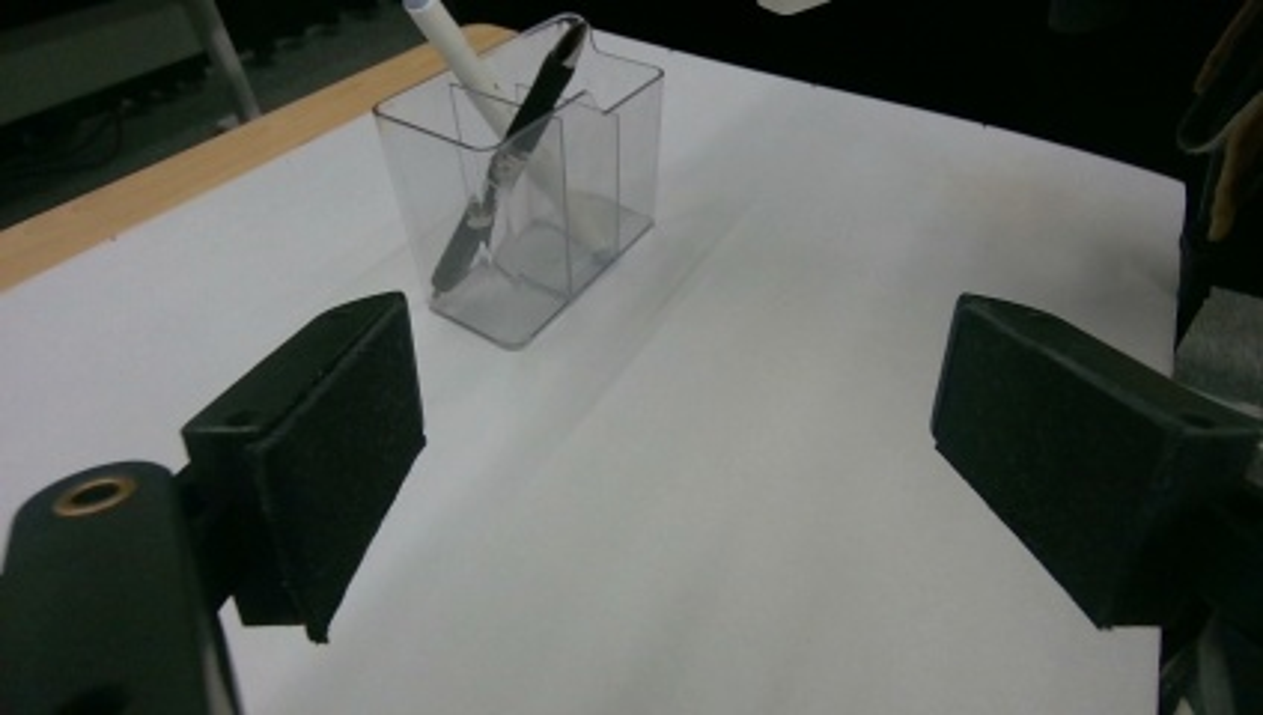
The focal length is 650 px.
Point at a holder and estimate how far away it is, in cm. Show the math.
Position in the image: (573, 215)
Edges: (409, 245), (661, 122)
Apparent size = √((661 − 409)² + (245 − 122)²) = 280 px
Physical size ≈ 13.5 cm
Depth = focal length × physical size ÷ apparent size = 650 × 13.5 ÷ 280 = 31.3 cm
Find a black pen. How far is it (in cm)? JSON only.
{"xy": [472, 236], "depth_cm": 26.6}
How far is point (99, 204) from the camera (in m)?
0.414
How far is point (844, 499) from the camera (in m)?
0.246
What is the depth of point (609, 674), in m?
0.202
